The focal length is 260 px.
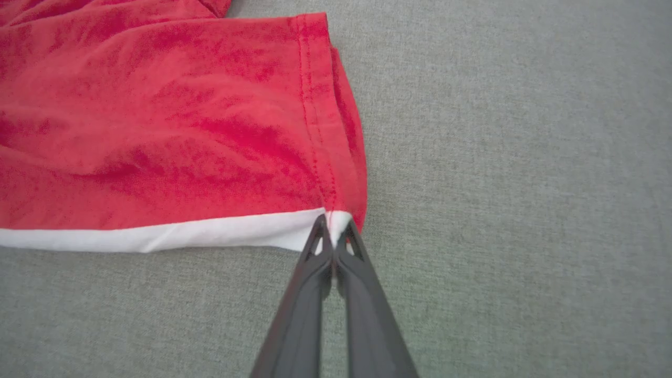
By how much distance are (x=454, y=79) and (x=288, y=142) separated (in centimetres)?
11.4

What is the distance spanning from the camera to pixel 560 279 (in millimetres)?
122

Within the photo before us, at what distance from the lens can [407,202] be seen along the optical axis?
13.3 centimetres

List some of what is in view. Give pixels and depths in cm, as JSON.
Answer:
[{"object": "garment", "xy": [157, 126], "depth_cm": 14.1}]

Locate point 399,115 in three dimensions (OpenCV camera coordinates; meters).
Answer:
(0.036, -0.054, 0.151)

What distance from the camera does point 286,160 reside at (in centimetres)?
13.3

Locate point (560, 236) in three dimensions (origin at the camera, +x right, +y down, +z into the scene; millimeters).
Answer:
(113, 14, 128)

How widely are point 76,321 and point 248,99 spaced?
0.448 feet

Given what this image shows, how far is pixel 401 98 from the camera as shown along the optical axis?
15.5 cm

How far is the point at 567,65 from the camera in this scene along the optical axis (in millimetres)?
169

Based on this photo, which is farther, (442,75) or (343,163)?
(442,75)

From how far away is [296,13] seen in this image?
184mm

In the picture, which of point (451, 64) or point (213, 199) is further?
point (451, 64)

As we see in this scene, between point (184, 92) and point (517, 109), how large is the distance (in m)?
0.197

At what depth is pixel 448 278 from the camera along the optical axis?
121 millimetres

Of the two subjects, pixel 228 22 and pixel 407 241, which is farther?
pixel 228 22

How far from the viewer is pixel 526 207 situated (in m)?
0.133

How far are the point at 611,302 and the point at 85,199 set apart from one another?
10.59 inches
